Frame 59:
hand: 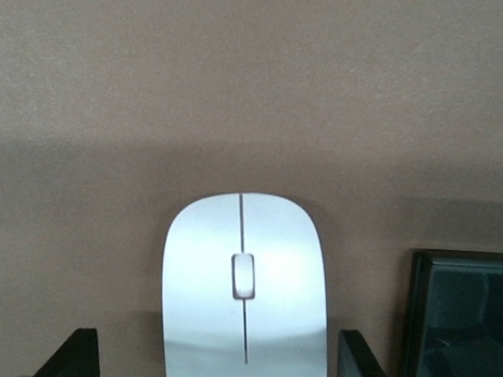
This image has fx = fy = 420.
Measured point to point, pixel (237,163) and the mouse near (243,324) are 5.7 centimeters apart.
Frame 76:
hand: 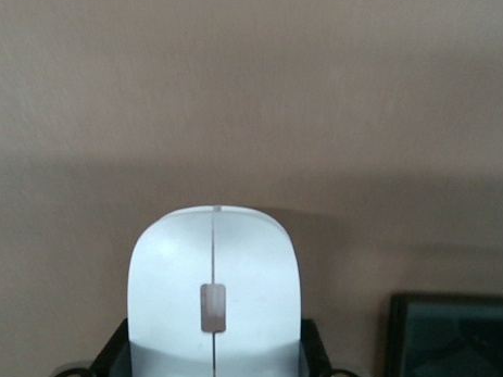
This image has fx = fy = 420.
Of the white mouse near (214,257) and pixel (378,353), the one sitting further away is pixel (378,353).
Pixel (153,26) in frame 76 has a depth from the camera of 15.8 centimeters.
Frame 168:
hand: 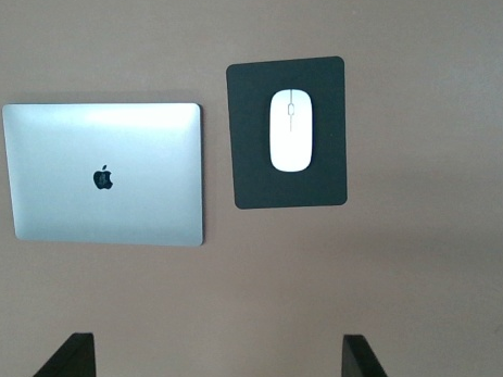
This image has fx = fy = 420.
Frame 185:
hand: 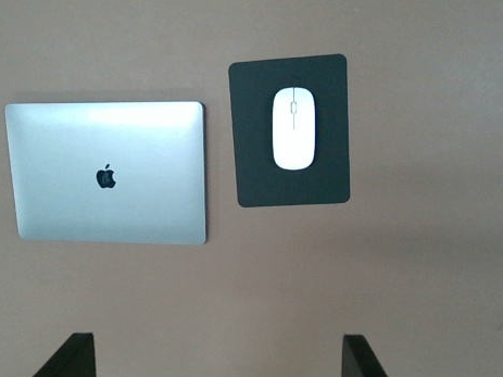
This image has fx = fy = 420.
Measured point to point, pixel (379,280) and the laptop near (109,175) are 43.9 centimeters apart.
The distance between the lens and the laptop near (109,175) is 63.4 centimeters.
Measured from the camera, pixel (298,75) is 59.2 centimeters away.
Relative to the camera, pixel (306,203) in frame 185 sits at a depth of 62.4 centimeters.
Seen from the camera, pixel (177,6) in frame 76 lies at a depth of 15.8 centimeters.
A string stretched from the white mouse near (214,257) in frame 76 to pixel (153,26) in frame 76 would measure 9.0 centimeters.
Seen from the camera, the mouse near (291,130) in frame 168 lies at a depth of 59.5 centimeters.
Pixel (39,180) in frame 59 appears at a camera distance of 15.7 centimeters.
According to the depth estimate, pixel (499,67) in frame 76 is 16.3 centimeters from the camera.
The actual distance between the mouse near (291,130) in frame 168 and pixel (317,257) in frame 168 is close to 19.3 centimeters.
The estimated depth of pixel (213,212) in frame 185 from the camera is 63.8 centimeters.
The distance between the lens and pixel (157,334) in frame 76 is 13.6 centimeters.
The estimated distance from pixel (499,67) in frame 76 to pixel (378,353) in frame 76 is 12.2 centimeters.
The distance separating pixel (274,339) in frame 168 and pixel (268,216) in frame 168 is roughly 20.1 centimeters.
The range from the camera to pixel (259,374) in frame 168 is 67.7 centimeters.
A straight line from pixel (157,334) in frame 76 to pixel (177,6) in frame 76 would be 11.8 centimeters long.
